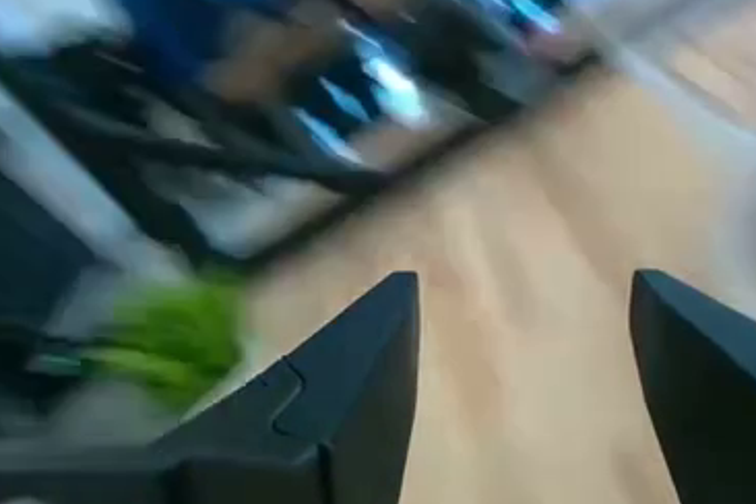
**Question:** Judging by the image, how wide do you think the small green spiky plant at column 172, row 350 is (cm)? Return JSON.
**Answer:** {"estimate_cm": 9.2}

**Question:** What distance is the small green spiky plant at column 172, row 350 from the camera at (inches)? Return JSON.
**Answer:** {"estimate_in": 18.9}

